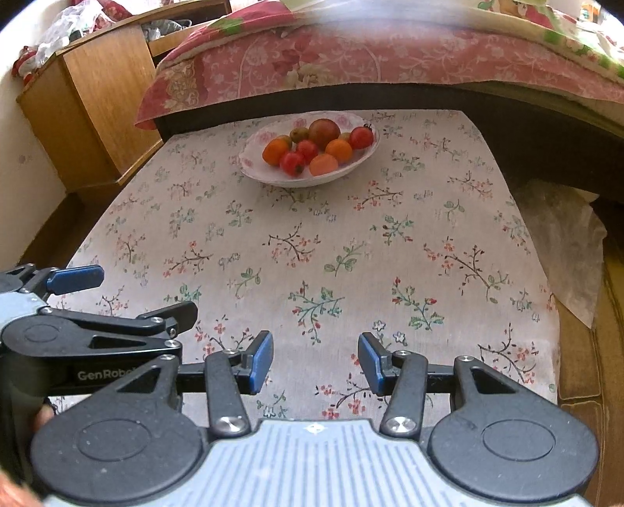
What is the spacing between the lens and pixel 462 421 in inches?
2.12

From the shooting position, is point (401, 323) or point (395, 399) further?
point (401, 323)

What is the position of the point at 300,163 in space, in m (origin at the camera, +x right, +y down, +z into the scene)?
(-0.016, -0.125, 0.323)

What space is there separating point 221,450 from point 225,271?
0.786 feet

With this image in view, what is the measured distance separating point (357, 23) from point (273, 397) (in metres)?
0.513

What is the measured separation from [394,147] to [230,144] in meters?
0.268

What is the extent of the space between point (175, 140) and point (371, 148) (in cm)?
42.2

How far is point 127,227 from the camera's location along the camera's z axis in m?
0.352

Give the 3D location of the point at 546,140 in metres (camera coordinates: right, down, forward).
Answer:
(0.420, -0.237, 0.359)

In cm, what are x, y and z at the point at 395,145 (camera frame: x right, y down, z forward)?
(10.9, -17.0, 35.7)

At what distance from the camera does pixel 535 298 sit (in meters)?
0.198

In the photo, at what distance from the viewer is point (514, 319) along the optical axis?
192mm

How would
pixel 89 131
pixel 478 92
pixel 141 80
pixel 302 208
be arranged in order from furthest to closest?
pixel 141 80
pixel 89 131
pixel 478 92
pixel 302 208

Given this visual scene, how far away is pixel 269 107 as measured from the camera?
0.456 metres

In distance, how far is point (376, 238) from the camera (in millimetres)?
268

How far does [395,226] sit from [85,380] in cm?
26.9

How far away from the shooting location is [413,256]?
0.815 feet

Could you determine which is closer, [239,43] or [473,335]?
[473,335]

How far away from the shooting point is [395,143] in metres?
0.361

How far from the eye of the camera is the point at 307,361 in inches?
8.22

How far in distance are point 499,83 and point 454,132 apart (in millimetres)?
140

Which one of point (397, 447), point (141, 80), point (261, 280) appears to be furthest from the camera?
point (141, 80)
